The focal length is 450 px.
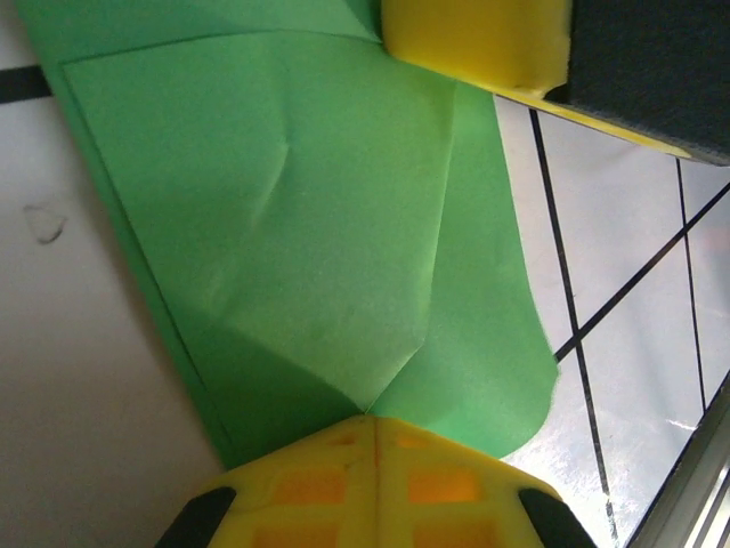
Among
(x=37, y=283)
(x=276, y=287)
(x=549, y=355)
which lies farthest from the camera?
(x=549, y=355)

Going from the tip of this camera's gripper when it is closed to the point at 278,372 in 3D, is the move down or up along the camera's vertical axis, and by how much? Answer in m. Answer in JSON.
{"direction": "up", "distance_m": 0.017}

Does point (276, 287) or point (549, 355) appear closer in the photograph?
point (276, 287)

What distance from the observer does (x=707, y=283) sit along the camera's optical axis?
8.72 inches

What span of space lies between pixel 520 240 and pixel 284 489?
0.091 metres

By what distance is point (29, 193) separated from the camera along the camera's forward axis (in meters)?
0.059

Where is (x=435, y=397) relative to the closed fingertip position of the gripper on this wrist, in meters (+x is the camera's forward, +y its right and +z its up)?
(0.014, 0.016, 0.005)

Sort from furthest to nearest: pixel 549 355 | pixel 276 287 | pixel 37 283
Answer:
1. pixel 549 355
2. pixel 276 287
3. pixel 37 283

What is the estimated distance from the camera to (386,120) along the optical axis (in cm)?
9.3

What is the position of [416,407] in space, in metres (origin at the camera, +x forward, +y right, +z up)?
(0.104, 0.012, -0.030)

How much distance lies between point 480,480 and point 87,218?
0.069 m

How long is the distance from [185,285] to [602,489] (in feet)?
0.548

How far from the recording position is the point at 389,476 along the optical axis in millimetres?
67

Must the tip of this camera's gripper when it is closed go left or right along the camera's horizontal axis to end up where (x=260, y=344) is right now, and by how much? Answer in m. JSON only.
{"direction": "left", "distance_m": 0.019}

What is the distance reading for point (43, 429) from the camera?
0.203 feet

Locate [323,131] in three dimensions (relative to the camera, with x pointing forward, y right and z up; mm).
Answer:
(84, -7, 27)

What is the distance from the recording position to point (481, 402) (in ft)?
0.389

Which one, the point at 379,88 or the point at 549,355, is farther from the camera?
the point at 549,355

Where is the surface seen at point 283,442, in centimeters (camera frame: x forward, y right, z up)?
(8.4, -1.5, -3.1)

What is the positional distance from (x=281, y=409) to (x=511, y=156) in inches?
3.46

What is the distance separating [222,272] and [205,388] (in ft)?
0.064

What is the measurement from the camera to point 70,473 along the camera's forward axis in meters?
0.064

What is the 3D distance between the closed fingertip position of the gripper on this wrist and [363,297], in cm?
3.0

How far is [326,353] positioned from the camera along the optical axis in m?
0.088

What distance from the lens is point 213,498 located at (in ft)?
0.203
